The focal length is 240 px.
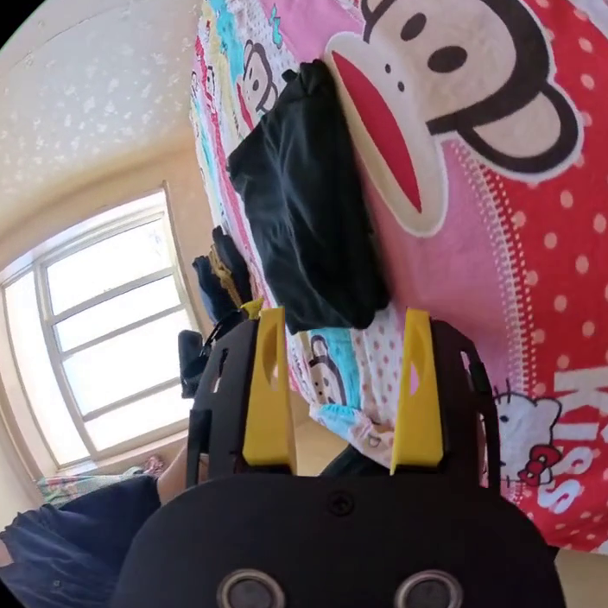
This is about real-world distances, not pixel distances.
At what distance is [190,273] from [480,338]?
1.66m

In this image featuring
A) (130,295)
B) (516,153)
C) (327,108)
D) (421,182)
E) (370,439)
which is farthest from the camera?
(130,295)

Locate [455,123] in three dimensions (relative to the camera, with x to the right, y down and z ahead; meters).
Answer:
(0.078, -0.101, 0.093)

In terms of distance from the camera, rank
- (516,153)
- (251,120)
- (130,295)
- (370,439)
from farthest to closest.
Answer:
1. (130,295)
2. (251,120)
3. (370,439)
4. (516,153)

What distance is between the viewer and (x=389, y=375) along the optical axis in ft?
0.72

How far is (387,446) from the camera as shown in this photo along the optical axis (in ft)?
0.73

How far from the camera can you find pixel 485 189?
0.10 meters

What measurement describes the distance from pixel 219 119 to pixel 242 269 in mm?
470

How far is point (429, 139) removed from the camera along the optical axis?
112 mm

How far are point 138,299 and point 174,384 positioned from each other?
0.69 meters

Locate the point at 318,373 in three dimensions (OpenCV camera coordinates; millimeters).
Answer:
(23, 119, 406)

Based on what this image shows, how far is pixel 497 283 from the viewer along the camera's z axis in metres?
0.10

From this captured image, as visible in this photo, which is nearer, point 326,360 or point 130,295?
point 326,360

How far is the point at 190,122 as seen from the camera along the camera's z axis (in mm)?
1259

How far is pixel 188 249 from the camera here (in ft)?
5.01

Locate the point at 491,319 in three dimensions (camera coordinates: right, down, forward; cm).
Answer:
(10.4, 0.8, 10.9)

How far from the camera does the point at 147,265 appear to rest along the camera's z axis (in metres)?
1.67

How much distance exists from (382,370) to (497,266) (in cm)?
15.9

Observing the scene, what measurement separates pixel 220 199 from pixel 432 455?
0.97m

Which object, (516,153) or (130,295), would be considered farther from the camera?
(130,295)

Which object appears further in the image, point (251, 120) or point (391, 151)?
point (251, 120)

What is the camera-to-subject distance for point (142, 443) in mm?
1476

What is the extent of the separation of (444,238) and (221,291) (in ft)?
2.61
